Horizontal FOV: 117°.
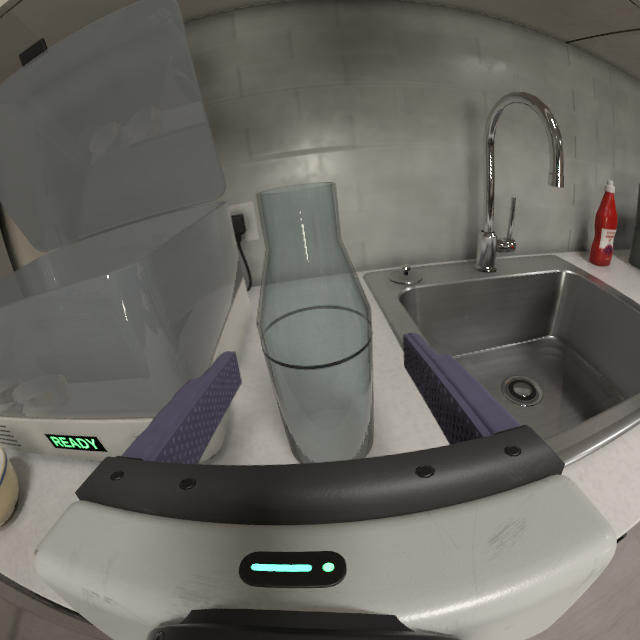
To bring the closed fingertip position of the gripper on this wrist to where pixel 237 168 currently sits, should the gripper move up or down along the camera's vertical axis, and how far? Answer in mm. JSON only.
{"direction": "up", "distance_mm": 316}

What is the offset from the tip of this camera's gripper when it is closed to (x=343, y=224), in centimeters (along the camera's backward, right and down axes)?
(-40.1, 4.7, -21.8)

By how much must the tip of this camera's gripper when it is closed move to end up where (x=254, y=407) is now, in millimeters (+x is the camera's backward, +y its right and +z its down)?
(-130, -74, 72)

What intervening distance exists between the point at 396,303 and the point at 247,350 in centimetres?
25.2

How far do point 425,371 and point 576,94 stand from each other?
903 mm

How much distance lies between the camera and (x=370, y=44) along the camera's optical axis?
429mm

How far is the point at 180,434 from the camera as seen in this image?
0.379 feet

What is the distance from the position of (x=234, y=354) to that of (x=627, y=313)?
0.692m

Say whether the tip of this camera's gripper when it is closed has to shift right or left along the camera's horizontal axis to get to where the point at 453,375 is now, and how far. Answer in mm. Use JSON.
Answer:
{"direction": "right", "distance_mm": 60}

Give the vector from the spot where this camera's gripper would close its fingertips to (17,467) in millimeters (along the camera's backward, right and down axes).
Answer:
(-34, -401, 169)

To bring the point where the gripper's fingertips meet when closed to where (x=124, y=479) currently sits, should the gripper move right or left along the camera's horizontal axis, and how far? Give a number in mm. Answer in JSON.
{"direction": "left", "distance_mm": 54}

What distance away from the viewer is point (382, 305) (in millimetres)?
505

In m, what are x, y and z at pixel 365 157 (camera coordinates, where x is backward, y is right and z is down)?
(-0.545, 0.088, -0.314)

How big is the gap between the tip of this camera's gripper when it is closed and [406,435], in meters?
0.138

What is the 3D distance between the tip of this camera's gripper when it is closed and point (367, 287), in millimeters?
397

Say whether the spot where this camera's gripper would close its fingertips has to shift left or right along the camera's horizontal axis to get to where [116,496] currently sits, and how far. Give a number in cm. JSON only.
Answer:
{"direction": "left", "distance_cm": 5.3}

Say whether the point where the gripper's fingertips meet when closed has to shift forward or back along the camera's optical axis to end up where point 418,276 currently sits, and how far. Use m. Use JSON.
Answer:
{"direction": "forward", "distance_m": 0.374}

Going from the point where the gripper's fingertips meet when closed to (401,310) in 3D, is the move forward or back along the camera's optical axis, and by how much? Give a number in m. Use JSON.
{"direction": "forward", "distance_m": 0.280}

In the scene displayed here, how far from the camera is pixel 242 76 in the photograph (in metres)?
0.447

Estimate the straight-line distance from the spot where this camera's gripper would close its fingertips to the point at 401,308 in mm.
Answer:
317
